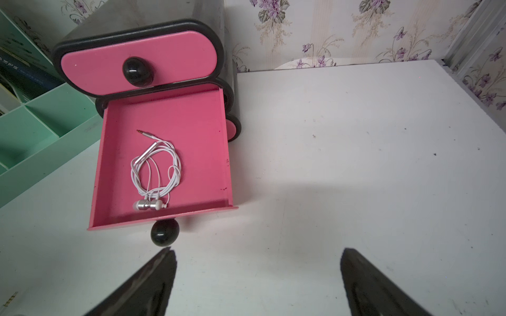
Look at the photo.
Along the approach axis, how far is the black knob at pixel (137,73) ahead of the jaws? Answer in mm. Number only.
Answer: 154
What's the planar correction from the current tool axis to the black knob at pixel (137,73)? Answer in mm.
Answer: 133 to the left; 78 up
